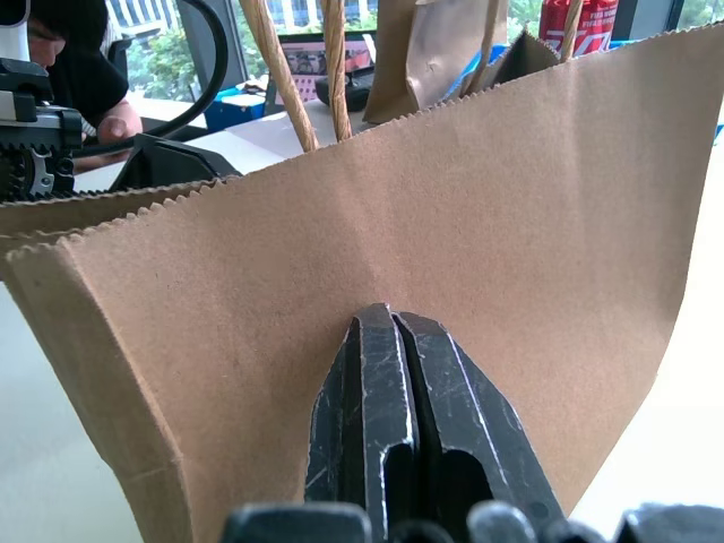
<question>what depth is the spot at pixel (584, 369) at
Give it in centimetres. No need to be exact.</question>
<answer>About 15 cm.</answer>
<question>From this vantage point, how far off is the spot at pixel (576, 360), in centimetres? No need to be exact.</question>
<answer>Approximately 15 cm.</answer>
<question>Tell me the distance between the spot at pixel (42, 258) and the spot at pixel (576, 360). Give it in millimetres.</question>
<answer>Roughly 148 mm in a straight line.</answer>
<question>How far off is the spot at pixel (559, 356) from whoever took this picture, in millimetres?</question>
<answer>It's 141 mm away.</answer>
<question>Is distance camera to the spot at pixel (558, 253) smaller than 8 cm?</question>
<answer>No</answer>
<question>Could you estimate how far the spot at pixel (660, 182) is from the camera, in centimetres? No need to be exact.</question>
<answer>It's 17 cm away.</answer>
